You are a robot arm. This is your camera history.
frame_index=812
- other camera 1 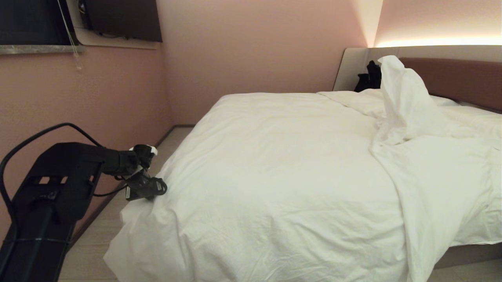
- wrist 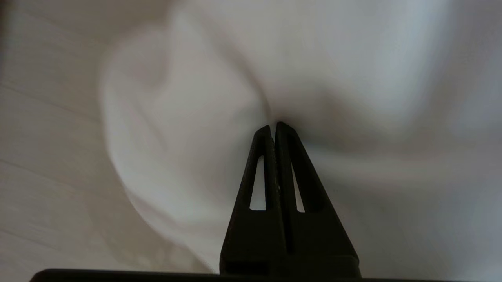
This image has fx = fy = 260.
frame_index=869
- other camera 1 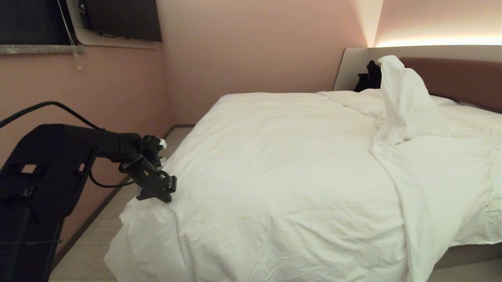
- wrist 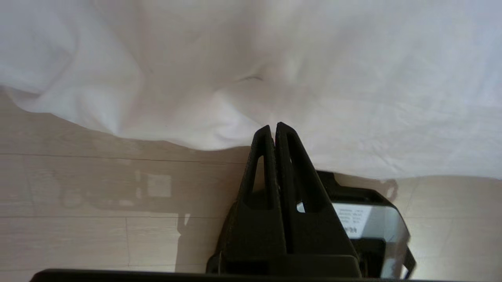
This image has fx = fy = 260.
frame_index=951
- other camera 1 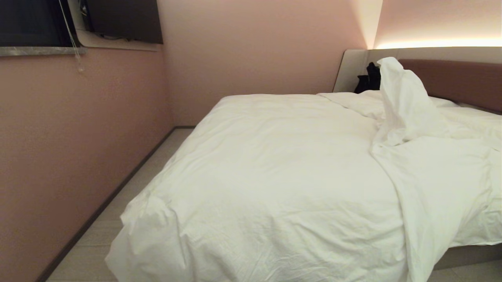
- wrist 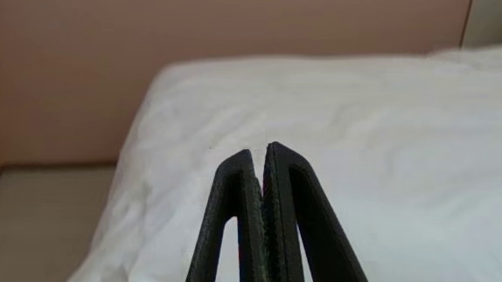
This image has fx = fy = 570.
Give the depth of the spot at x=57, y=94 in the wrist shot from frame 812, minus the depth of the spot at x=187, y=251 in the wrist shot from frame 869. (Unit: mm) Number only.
-215
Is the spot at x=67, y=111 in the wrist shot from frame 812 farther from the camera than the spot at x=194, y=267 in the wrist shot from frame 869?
No
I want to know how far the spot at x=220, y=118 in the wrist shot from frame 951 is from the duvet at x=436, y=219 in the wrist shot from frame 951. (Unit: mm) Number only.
567
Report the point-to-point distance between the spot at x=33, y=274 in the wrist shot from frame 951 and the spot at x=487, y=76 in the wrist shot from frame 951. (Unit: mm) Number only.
1542
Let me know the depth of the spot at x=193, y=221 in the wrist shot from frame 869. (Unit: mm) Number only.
807
